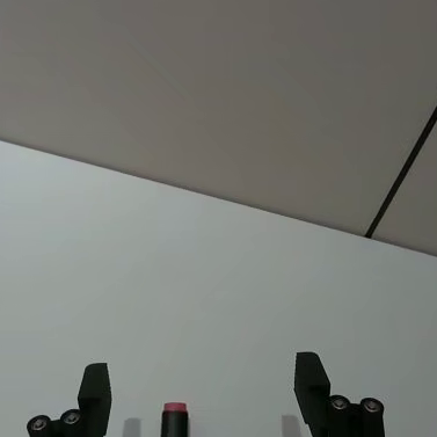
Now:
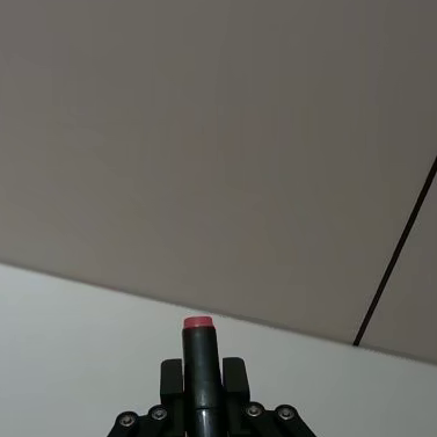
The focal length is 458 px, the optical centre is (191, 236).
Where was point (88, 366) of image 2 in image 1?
[66, 249]
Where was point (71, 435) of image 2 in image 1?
[42, 319]
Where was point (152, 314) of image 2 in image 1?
[141, 195]
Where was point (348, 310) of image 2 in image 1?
[364, 197]
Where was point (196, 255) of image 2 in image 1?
[189, 128]
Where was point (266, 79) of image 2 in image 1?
out of view
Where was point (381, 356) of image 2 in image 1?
[397, 251]
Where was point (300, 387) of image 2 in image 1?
[299, 281]
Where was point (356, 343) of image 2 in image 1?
[368, 235]
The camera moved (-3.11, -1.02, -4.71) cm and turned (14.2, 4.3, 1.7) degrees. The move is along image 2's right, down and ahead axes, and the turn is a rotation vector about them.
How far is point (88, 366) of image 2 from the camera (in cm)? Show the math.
In image 1: (66, 249)
Lens distortion: small
With the camera's turn undone = (66, 249) rotated by (-14.2, -4.3, -1.7) degrees = (24, 372)
Disparity in x = 24 - 88 = -64 px
Pixels from centre = 24 - 191 = -167 px
Depth = (focal length × move right - pixels from centre × move ahead) / disparity = (458 × (-3.11) - (-167) × (-4.71)) / (-64) = (-1424.38 - 786.57) / (-64) = -2210.95 / (-64) = 34.5 cm
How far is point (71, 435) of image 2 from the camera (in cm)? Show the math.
In image 1: (42, 319)
Lens distortion: small
With the camera's turn undone = (42, 319) rotated by (-14.2, -4.3, -1.7) degrees = (-7, 455)
Disparity in x = -7 - 71 = -78 px
Pixels from centre = -7 - 191 = -198 px
Depth = (focal length × move right - pixels from centre × move ahead) / disparity = (458 × (-3.11) - (-198) × (-4.71)) / (-78) = (-1424.38 - 932.58) / (-78) = -2356.96 / (-78) = 30.2 cm
